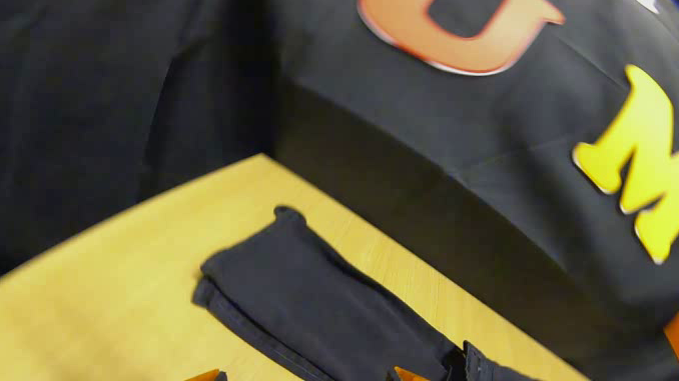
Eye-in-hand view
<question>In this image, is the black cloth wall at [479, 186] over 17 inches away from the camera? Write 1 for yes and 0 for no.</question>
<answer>1</answer>
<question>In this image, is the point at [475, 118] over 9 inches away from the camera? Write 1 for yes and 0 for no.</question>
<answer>1</answer>
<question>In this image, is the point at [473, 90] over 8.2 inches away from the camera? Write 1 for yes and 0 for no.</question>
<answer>1</answer>
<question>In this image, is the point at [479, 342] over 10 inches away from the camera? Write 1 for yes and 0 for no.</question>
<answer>1</answer>
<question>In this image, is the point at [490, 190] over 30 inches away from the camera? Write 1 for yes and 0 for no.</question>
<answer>0</answer>
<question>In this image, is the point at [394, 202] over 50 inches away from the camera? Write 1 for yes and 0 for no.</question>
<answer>0</answer>
